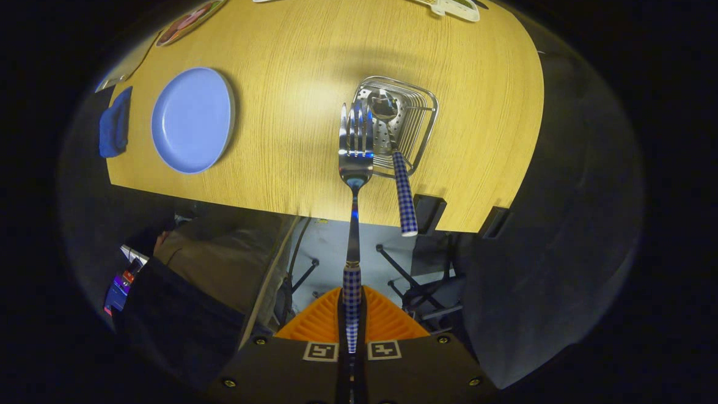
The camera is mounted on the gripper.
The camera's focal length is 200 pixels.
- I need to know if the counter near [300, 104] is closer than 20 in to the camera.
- Yes
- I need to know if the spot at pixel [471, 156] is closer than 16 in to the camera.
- Yes
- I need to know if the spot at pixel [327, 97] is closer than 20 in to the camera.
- Yes
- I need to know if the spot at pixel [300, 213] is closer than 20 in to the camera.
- Yes
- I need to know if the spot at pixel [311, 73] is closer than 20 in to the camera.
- Yes
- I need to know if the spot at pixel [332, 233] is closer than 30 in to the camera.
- No
